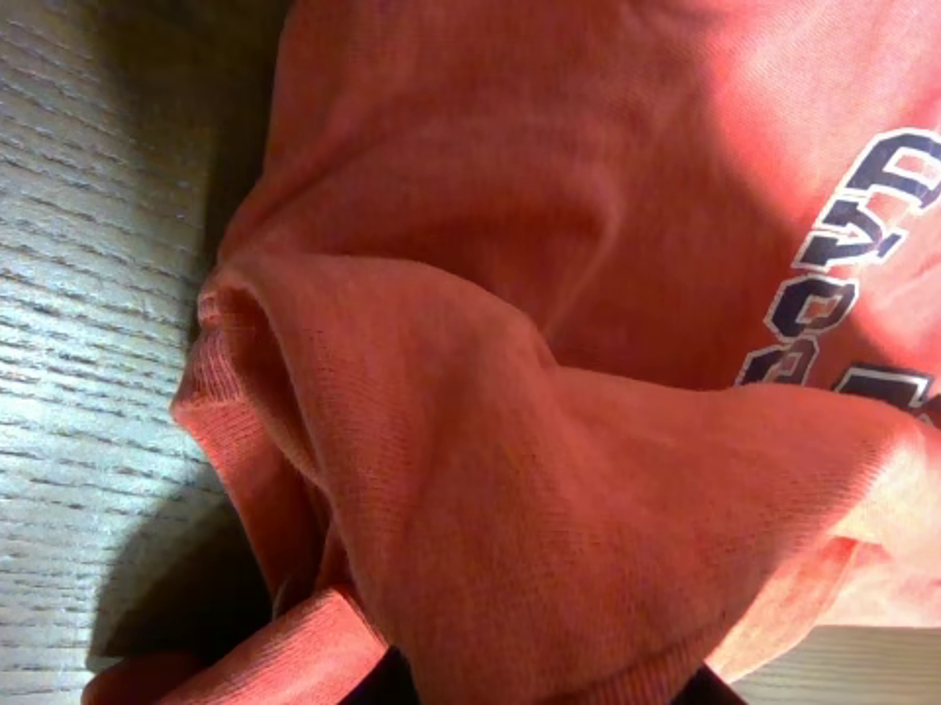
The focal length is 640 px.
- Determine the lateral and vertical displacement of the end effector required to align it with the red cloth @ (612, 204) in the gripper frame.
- 1.6 centimetres to the right; 4.1 centimetres up
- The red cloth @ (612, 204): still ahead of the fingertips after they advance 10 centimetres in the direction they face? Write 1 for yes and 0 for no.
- 0
